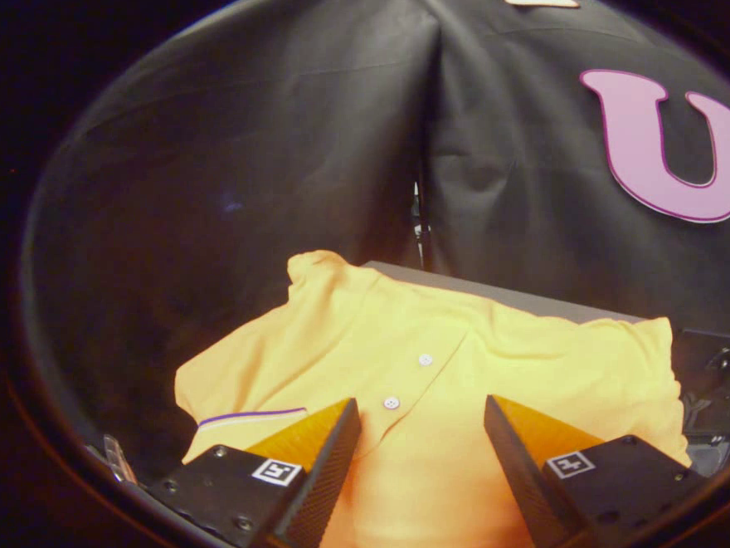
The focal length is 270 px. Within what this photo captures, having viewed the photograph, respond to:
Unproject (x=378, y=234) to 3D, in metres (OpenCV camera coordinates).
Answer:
(0.024, -0.087, 0.523)

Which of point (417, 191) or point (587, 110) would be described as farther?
point (417, 191)

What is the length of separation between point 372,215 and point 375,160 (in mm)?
116

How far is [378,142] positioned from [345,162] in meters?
0.072

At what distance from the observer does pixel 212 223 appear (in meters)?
0.378

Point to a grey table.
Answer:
[502,296]

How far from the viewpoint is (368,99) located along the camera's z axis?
379 millimetres

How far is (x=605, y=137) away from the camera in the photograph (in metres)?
0.223

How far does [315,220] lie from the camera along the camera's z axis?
17.99 inches

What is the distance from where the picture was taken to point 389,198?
0.493 m

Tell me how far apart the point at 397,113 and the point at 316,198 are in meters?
0.225

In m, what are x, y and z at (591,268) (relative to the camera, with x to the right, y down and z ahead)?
(0.378, -0.018, 0.344)

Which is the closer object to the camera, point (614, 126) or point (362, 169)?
point (614, 126)

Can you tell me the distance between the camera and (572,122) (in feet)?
0.816

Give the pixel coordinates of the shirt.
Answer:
(435, 372)

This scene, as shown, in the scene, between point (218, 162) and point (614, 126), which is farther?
point (218, 162)

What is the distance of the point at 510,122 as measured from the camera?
336 millimetres

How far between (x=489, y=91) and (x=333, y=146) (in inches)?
11.24

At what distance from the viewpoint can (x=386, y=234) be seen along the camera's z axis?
0.532 metres
